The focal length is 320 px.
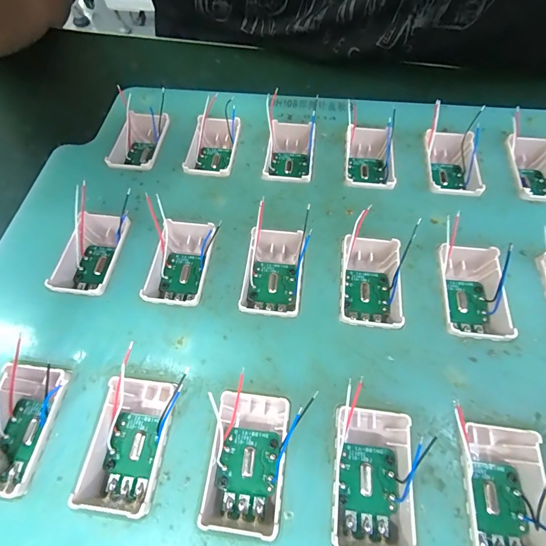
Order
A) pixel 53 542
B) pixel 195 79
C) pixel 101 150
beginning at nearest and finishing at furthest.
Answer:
pixel 53 542, pixel 101 150, pixel 195 79

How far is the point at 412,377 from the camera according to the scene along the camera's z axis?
0.09 m

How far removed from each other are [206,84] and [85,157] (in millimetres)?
107

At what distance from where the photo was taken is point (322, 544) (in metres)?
0.07

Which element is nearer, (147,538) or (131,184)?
(147,538)

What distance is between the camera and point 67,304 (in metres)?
0.11

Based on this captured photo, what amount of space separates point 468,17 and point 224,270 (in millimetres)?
184

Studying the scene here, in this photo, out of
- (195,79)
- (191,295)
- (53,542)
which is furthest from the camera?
(195,79)

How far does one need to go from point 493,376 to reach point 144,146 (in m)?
0.16

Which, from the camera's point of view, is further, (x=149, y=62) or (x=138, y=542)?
(x=149, y=62)

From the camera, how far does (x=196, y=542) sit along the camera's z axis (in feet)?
0.25

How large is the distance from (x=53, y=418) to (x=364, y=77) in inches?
8.75

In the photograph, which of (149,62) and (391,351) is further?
(149,62)

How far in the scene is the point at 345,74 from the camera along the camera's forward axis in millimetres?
196

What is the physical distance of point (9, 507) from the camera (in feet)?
0.26

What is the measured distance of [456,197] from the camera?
0.12 m

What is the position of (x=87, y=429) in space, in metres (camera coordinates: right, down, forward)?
(-0.050, 0.042, 0.088)

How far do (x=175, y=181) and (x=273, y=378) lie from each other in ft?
0.28

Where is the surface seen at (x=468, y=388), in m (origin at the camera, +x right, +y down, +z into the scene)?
(0.054, 0.032, 0.089)

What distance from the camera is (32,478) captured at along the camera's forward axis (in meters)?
0.08

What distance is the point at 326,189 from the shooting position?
0.12 metres

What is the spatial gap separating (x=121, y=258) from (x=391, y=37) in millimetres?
178

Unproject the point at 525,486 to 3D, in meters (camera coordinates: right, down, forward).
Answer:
(0.065, 0.055, 0.084)
